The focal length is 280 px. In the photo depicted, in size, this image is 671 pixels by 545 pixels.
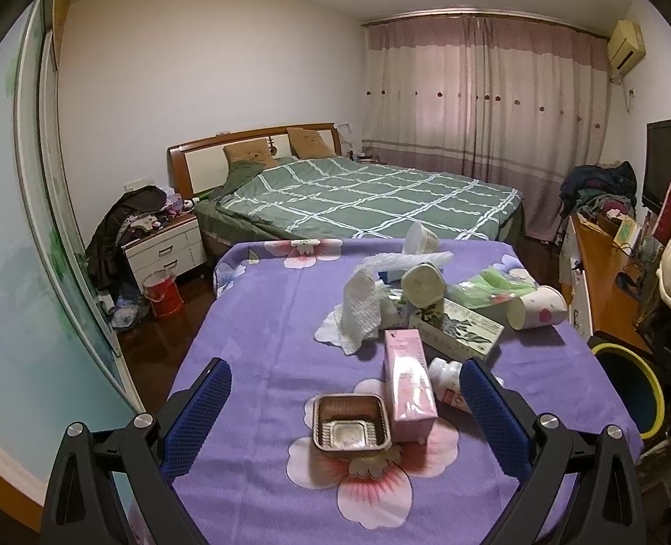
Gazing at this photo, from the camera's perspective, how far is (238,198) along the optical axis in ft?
5.769

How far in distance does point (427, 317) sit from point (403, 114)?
3317 mm

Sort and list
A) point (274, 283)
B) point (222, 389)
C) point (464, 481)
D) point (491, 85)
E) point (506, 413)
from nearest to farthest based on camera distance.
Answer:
point (506, 413) < point (222, 389) < point (464, 481) < point (274, 283) < point (491, 85)

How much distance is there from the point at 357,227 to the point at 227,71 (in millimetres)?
2024

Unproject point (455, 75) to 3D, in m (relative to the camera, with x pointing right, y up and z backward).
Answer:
(1.303, 2.204, -2.326)

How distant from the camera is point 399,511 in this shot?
0.171 meters

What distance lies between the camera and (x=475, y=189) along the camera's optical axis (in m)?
1.806

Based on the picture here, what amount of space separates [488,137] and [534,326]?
2.905 metres

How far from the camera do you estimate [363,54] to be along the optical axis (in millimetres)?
2865

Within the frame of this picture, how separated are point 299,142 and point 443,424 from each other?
2.721m

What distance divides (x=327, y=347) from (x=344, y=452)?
16.5 cm

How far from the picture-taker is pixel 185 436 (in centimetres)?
6.6

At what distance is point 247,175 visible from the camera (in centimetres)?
193.9

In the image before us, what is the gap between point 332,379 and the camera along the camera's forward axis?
312 millimetres

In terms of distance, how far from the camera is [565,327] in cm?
34.2

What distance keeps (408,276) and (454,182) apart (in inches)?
78.34

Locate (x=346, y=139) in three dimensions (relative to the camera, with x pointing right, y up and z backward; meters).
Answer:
(0.125, 1.644, -3.180)

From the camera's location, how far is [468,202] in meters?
1.507

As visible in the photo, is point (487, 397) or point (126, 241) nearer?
point (487, 397)

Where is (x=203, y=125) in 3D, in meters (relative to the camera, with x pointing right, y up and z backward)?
(-1.102, 1.240, -1.928)

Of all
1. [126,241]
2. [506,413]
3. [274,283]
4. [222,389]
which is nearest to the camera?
[506,413]

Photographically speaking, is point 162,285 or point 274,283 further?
point 162,285

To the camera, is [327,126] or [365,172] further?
[327,126]
